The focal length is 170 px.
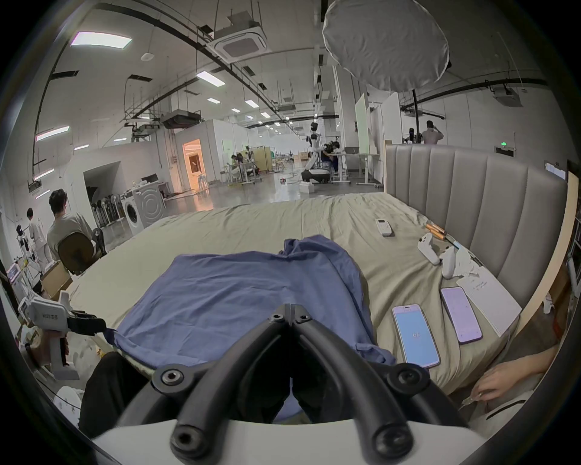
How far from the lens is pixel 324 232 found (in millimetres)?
675

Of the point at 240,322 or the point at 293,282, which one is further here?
the point at 293,282

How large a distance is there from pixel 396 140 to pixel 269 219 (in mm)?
2637

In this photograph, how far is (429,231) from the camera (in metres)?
0.556

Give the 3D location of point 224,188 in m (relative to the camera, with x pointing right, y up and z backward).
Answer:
(-2.367, 1.604, -5.773)

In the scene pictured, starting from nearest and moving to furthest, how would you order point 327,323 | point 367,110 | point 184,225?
point 327,323, point 184,225, point 367,110

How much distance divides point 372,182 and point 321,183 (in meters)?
1.254

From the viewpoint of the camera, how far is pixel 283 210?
0.983 m

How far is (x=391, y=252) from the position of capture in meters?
0.490

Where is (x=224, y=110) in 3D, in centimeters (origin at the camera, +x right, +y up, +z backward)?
(-303.8, 561.0, -623.6)

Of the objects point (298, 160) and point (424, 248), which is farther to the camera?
point (298, 160)

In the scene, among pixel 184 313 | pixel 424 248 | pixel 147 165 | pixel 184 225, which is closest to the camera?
pixel 184 313

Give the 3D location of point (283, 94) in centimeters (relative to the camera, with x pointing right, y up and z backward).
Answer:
(-33.4, 652.9, -640.6)

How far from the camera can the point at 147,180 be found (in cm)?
550.2

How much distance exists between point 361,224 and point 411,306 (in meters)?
0.451

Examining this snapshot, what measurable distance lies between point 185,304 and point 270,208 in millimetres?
785

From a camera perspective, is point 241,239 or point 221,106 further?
point 221,106

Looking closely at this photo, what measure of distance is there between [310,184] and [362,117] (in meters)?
2.216

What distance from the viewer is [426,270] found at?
0.383 metres

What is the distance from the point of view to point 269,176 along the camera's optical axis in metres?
6.418

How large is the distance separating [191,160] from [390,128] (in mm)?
7728

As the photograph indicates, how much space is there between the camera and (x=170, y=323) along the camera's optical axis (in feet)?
1.028

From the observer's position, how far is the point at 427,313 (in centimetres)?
27.1
